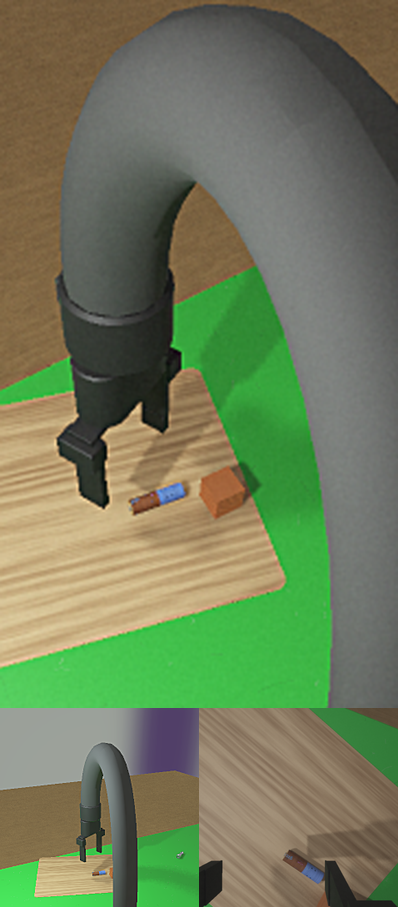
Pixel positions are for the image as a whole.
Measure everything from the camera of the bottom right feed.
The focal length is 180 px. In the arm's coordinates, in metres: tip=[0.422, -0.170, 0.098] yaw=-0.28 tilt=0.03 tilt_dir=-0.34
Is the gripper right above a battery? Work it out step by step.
Battery: pixel (303, 866)
Where the gripper would land: (284, 851)
Gap right in the picture ~ 0.023 m
Gap up in the picture ~ -0.014 m
Picture right, in the arm's axes = (cos(yaw), sin(yaw)) = (cos(-0.28), sin(-0.28)) = (0.961, -0.276)
Picture up, in the arm's axes = (-sin(yaw), cos(yaw)) = (0.276, 0.961)
Move = gap right * picture right + gap up * picture up = 0.023 * (0.961, -0.276) + (-0.014) * (0.276, 0.961) = (0.018, -0.020) m
Target = tip + move = (0.422, -0.170) + (0.018, -0.020) = (0.440, -0.190) m
Distance to move = sqrt(0.018**2 + (-0.020)**2) = 0.027 m
Lined up (within 0.02 m)? 0.027 >= 0.02, so no
